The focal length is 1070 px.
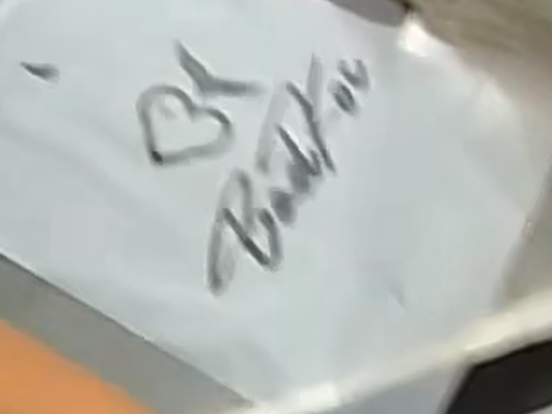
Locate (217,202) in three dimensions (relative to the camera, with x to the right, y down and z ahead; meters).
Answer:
(-0.037, -0.003, 0.676)

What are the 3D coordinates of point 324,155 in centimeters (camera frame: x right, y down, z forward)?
(3.1, -3.3, 69.8)

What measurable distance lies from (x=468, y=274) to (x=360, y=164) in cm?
9.9

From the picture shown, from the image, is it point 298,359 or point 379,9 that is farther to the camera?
point 379,9

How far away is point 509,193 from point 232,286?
17.7 centimetres

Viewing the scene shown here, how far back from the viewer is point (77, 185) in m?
0.67

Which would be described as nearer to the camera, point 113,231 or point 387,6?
point 113,231

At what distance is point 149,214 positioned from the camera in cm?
66.6

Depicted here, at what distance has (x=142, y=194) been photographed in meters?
0.67

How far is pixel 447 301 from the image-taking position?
64.1cm

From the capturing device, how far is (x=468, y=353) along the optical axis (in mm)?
642

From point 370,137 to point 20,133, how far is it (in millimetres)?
226

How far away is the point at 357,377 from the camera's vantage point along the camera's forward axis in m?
0.62

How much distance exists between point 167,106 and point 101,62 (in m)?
0.06

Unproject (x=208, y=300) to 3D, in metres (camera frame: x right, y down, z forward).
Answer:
(-0.041, 0.055, 0.643)

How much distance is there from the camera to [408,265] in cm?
64.7

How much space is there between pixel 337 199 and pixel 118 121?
150mm

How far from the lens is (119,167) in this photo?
678 millimetres

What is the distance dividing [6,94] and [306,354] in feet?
0.84

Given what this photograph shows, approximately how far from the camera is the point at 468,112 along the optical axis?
2.266 feet

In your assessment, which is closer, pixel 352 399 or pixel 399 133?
pixel 352 399
